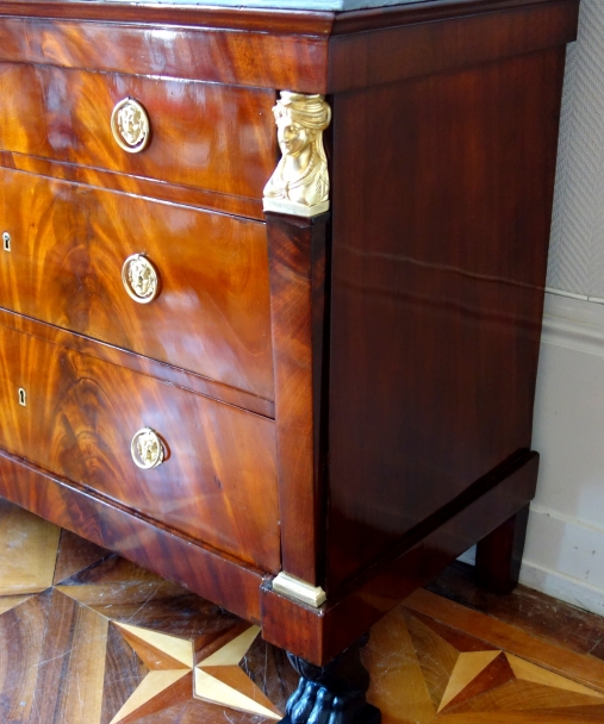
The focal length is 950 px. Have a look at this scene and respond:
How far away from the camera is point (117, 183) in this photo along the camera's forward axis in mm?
870

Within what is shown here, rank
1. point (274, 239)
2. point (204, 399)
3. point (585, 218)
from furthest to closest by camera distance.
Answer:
point (585, 218)
point (204, 399)
point (274, 239)

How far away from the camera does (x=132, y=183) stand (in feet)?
2.81

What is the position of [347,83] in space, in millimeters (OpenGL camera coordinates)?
(33, 203, -696)

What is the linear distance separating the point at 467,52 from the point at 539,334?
0.40m

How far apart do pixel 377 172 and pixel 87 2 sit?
10.8 inches

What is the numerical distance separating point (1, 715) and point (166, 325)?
486 millimetres

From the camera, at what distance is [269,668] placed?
3.60 feet

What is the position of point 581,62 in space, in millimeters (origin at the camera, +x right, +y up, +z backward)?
(299, 320, -1020)

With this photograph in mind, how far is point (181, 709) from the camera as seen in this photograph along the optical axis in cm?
104

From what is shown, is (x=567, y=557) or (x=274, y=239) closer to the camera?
(x=274, y=239)

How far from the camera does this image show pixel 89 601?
1.21m

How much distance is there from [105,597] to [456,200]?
2.26ft

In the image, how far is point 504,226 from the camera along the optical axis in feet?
3.19

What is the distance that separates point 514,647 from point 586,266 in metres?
0.46

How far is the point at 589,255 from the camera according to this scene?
108 cm

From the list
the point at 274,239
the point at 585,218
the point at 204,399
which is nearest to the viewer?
the point at 274,239

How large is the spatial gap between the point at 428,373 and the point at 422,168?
21cm

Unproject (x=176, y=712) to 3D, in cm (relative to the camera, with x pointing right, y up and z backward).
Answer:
(-14, -38, -104)

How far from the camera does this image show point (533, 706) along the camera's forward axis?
1.05 m

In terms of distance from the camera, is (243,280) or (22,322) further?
(22,322)

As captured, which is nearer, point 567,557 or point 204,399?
point 204,399

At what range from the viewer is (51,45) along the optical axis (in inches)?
33.4
